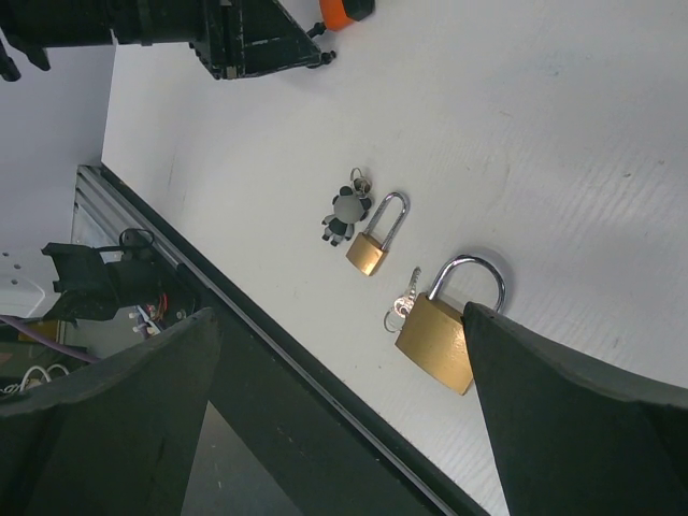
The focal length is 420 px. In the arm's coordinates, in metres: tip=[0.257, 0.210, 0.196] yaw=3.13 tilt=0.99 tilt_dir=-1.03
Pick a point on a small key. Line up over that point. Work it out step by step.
Small key: pixel (395, 317)
Where the gripper would land: (506, 270)
Offset right in the picture: about -0.091 m
Offset up in the picture: about -0.046 m
Picture right, in the arm's axes = (cos(yaw), sin(yaw)) = (cos(3.13), sin(3.13)) = (-1.000, 0.012)
Picture up, in the arm's axes = (-sin(yaw), cos(yaw)) = (-0.012, -1.000)
Move = offset right * picture right + offset up * picture up = -0.091 * (-1.000, 0.012) + (-0.046) * (-0.012, -1.000) = (0.092, 0.045) m
Goal = tip + move = (0.257, 0.210) + (0.092, 0.045) = (0.349, 0.255) m
Length of the move = sqrt(0.092^2 + 0.045^2) = 0.102 m
Lined up already (within 0.02 m)? 0.102 >= 0.02, so no
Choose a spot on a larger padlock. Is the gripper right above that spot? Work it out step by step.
Larger padlock: pixel (431, 339)
Where the gripper would land: (506, 270)
Offset right in the picture: about -0.050 m
Offset up in the picture: about -0.055 m
Picture right, in the arm's axes = (cos(yaw), sin(yaw)) = (cos(3.13), sin(3.13)) = (-1.000, 0.012)
Picture up, in the arm's axes = (-sin(yaw), cos(yaw)) = (-0.012, -1.000)
Move = offset right * picture right + offset up * picture up = -0.050 * (-1.000, 0.012) + (-0.055) * (-0.012, -1.000) = (0.051, 0.054) m
Goal = tip + move = (0.257, 0.210) + (0.051, 0.054) = (0.308, 0.264) m
Length of the move = sqrt(0.051^2 + 0.054^2) = 0.074 m
Lined up (within 0.02 m)? 0.074 >= 0.02, so no
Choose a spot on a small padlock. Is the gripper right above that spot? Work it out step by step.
Small padlock: pixel (367, 253)
Where the gripper would land: (506, 270)
Offset right in the picture: about -0.113 m
Offset up in the picture: about 0.008 m
Picture right, in the arm's axes = (cos(yaw), sin(yaw)) = (cos(3.13), sin(3.13)) = (-1.000, 0.012)
Picture up, in the arm's axes = (-sin(yaw), cos(yaw)) = (-0.012, -1.000)
Move = offset right * picture right + offset up * picture up = -0.113 * (-1.000, 0.012) + 0.008 * (-0.012, -1.000) = (0.113, -0.009) m
Goal = tip + move = (0.257, 0.210) + (0.113, -0.009) = (0.370, 0.201) m
Length of the move = sqrt(0.113^2 + (-0.009)^2) = 0.113 m
Lined up (within 0.02 m)? 0.113 >= 0.02, so no
